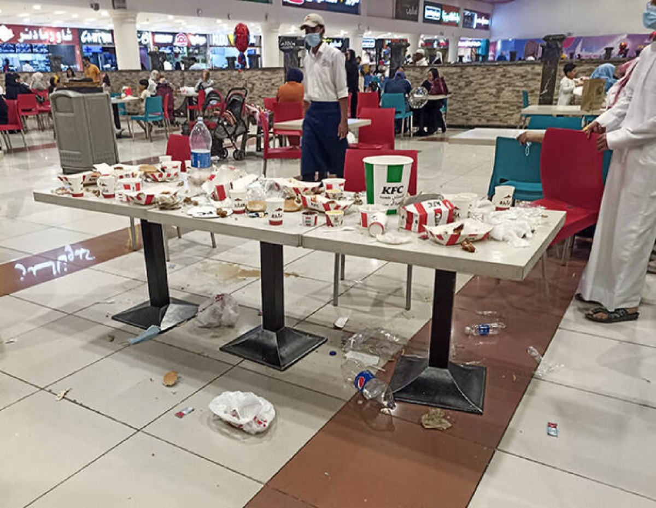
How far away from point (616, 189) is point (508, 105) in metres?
9.46

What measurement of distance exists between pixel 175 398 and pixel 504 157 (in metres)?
2.83

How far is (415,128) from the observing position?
1227cm

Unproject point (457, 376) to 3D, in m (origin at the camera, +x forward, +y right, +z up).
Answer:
(2.41, 0.57, -0.54)

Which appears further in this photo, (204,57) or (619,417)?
(204,57)

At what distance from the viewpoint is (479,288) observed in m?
3.51

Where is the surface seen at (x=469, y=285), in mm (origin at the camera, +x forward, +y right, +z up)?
(3549, 917, -207)

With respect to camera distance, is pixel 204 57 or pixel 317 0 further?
pixel 204 57

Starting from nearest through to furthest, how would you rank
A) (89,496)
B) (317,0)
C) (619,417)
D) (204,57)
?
(89,496) < (619,417) < (317,0) < (204,57)

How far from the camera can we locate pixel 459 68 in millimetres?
12109

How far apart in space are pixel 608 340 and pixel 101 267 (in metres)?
3.24

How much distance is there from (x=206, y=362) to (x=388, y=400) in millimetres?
907

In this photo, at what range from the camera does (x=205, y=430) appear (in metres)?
2.14

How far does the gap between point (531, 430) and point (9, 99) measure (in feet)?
42.0

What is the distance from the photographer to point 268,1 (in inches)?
724

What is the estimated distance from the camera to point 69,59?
23.7 metres

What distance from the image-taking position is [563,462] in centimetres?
196

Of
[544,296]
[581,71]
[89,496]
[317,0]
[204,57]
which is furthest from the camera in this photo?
[204,57]

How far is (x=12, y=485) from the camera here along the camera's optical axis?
6.13ft

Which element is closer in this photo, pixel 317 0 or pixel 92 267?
pixel 92 267

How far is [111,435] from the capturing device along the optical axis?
83.3 inches

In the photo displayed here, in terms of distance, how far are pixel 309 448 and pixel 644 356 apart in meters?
1.72

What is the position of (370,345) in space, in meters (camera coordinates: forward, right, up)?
(2.78, 0.22, -0.46)
